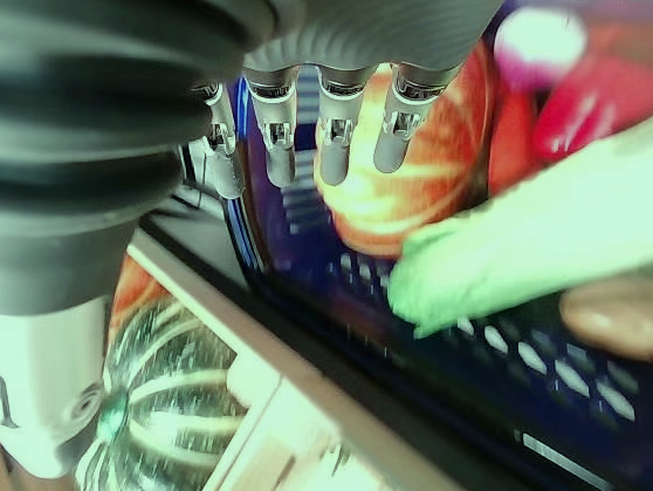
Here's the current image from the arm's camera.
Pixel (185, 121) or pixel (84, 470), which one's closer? pixel (185, 121)
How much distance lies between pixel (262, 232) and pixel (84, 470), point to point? approximately 283 mm
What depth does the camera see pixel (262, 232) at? approximately 410 mm
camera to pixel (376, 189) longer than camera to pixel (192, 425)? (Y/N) Y
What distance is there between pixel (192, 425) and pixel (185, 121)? approximately 286 mm
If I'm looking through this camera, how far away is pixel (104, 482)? approximately 297 mm
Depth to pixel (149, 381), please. approximately 308 mm
